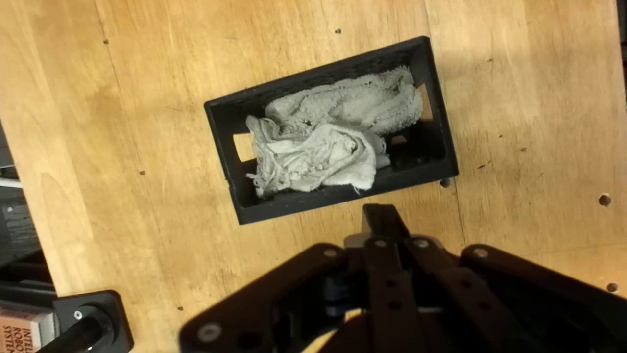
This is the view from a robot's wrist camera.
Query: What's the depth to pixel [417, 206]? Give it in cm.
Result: 34.0
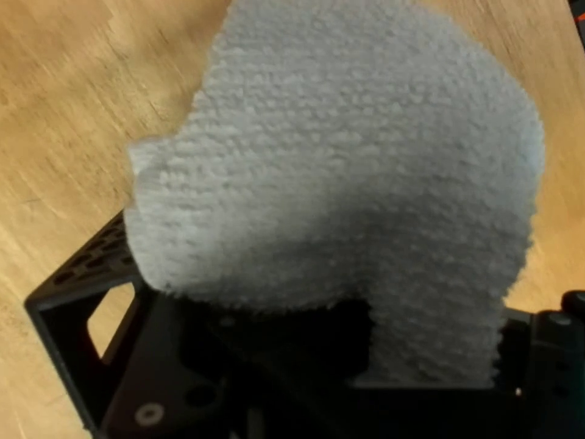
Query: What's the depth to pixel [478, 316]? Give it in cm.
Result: 9.3
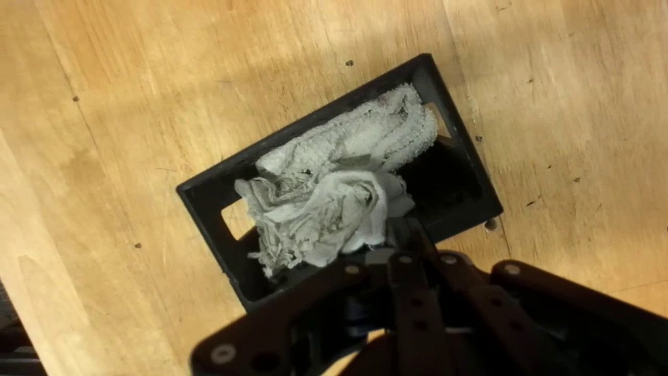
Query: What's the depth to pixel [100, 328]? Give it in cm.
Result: 36.9
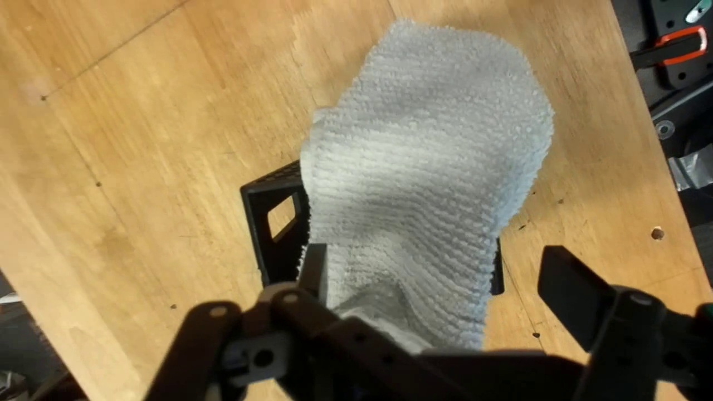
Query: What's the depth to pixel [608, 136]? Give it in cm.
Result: 32.1
